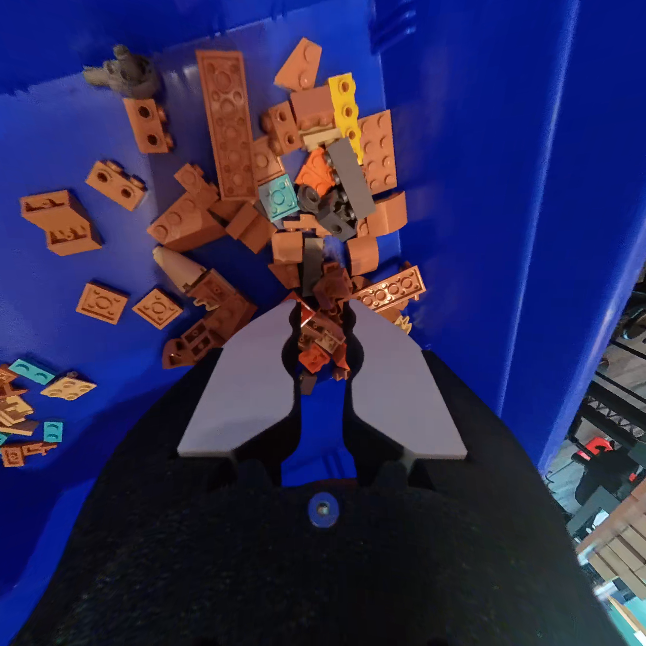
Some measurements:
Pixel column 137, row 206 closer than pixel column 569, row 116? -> no
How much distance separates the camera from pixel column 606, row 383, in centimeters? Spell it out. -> two hundred seventeen centimetres
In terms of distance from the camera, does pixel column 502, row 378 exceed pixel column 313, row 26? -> yes
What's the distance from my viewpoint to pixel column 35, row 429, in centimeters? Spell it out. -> fifteen centimetres
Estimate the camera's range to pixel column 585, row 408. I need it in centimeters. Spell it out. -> one hundred seventy-two centimetres
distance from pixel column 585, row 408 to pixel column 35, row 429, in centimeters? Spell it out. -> two hundred forty-six centimetres
